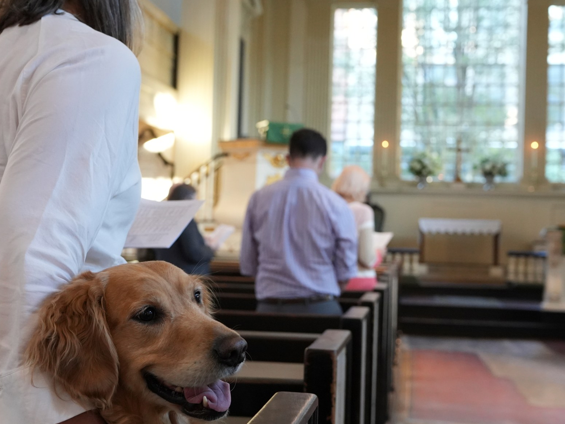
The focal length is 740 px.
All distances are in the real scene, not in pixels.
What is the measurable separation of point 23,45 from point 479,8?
1556cm

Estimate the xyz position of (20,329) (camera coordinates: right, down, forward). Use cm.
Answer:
(-30, 14, 85)

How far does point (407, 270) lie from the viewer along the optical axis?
1268 cm

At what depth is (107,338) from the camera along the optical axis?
900 mm

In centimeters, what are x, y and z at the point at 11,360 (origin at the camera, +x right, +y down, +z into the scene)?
(-32, 17, 85)

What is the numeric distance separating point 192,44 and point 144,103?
5.68 feet

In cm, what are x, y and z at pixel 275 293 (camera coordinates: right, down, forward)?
(-3, 36, 332)

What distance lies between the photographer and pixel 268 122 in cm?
912

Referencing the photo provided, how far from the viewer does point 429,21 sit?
15.5 m

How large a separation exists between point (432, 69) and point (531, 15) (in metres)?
2.14

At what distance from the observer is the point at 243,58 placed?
1368cm

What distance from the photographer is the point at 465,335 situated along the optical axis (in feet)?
30.4

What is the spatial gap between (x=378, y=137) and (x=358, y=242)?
11.2 meters

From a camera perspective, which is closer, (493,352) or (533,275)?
(493,352)

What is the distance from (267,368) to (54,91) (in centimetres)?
136

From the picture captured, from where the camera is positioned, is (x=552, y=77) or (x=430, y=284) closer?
(x=430, y=284)

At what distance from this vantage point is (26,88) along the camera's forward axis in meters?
1.00

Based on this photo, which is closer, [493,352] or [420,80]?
[493,352]

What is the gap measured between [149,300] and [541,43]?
49.8 feet

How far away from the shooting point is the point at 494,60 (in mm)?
15377

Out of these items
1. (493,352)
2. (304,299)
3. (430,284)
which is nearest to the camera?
(304,299)

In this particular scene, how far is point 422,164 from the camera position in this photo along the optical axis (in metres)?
14.2

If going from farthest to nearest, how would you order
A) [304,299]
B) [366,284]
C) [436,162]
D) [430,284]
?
1. [436,162]
2. [430,284]
3. [366,284]
4. [304,299]
